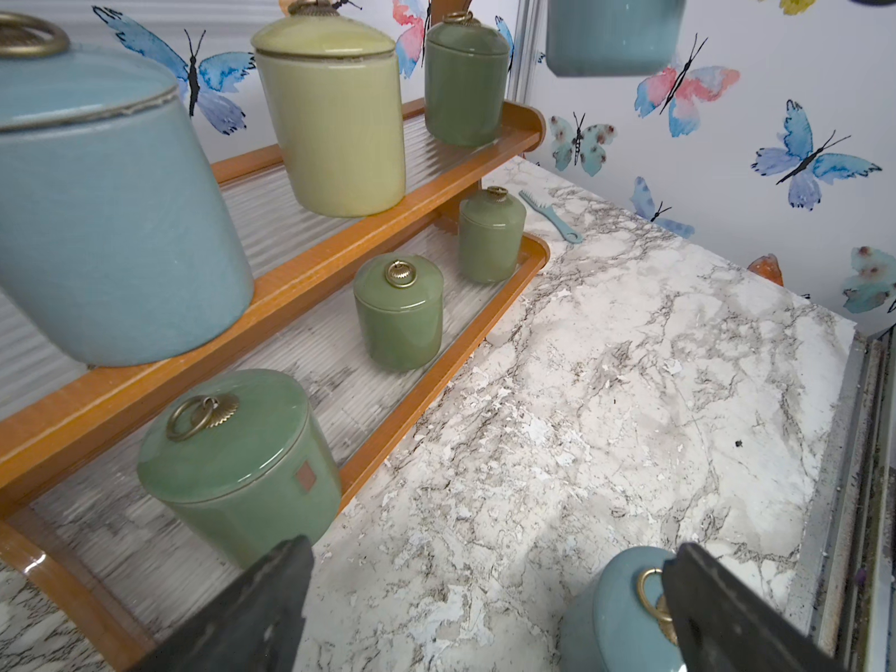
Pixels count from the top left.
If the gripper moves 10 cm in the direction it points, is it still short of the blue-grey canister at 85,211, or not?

No.

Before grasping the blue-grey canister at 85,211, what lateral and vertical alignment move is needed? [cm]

About 12.3 cm to the left and 6.9 cm up.

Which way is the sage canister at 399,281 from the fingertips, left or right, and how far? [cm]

Approximately 6.8 cm to the left.

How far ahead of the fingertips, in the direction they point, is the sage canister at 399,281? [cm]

The sage canister at 399,281: 22.5 cm.

